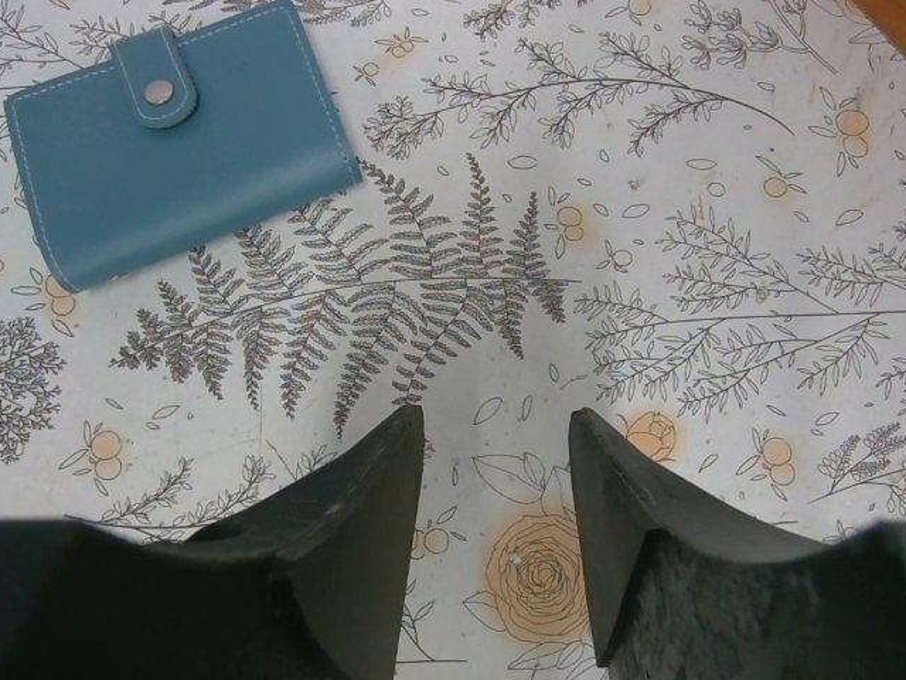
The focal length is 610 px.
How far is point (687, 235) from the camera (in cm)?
22.2
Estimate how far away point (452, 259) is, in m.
0.22
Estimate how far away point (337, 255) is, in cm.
21.8
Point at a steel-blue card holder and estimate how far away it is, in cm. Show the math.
Location: (177, 142)
Edge pixels: (26, 194), (322, 79)
Apparent size = sqrt((322 - 26)**2 + (194 - 79)**2) = 318 px
Actual size ~ 10.3 cm
Distance = focal length * actual size / apparent size = 610 * 10.3 / 318 = 19.8 cm
